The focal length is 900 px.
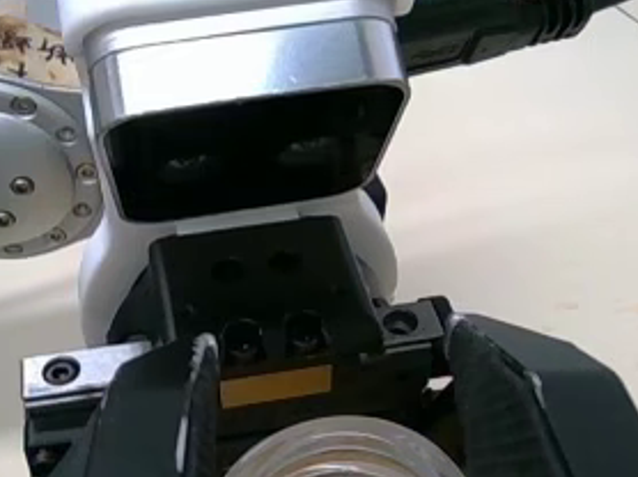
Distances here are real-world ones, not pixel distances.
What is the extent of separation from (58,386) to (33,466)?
0.01m

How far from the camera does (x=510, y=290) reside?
0.35 m

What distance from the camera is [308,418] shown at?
13.5 cm

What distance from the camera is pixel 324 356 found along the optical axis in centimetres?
12.8

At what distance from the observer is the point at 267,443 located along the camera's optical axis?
103mm

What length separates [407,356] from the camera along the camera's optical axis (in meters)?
0.13

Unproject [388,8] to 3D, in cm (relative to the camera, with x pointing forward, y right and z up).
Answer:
(11.4, 0.8, 2.8)

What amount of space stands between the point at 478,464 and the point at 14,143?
0.14 metres

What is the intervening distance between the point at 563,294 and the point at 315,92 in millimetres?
257

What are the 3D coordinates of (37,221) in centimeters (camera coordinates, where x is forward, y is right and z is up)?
(21.3, -6.7, 0.4)

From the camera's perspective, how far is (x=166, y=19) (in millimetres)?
107

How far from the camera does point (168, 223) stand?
0.456 ft

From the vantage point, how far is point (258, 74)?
10.8 cm

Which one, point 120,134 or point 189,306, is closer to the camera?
point 120,134

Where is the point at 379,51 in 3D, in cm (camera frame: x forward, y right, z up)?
(11.2, 0.7, 2.3)

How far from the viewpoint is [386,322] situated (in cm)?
13.8

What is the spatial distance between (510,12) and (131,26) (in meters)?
0.06

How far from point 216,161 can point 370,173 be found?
1.03 inches
